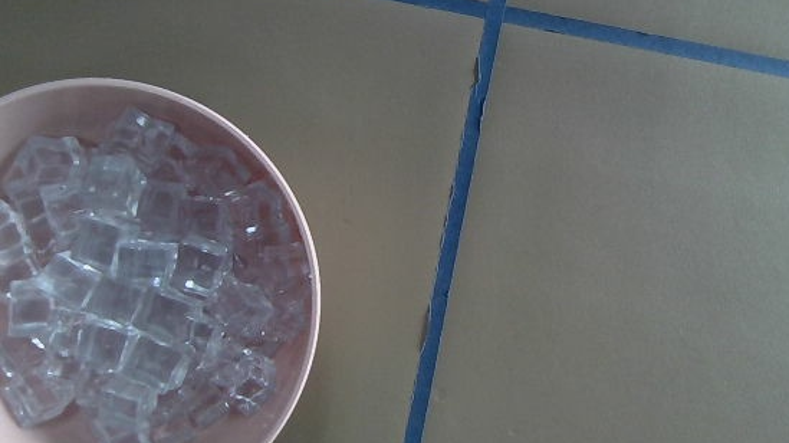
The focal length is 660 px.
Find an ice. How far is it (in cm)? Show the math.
Pixel: (203, 262)
Edge pixels: (195, 295), (208, 240)
Apparent size = sqrt((208 - 195)^2 + (295 - 240)^2) = 57 px
Actual size ≈ 2.9 cm
Depth = focal length * actual size / apparent size = 660 * 2.9 / 57 = 33.6 cm
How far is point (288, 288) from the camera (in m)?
0.346
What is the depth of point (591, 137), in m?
0.400
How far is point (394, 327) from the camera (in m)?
0.395
